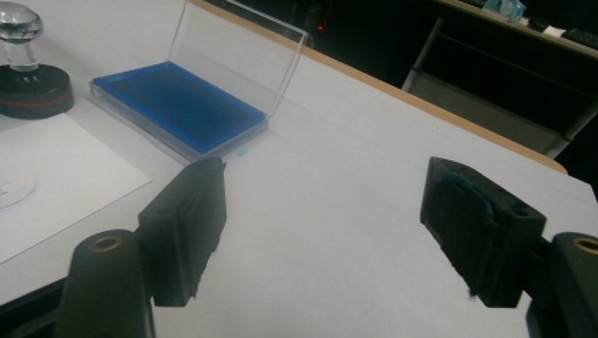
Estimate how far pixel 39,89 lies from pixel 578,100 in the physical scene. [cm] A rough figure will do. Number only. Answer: 181
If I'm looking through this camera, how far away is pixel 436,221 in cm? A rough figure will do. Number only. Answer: 9
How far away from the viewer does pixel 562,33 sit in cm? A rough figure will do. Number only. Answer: 118
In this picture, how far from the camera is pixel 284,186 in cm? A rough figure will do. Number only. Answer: 25
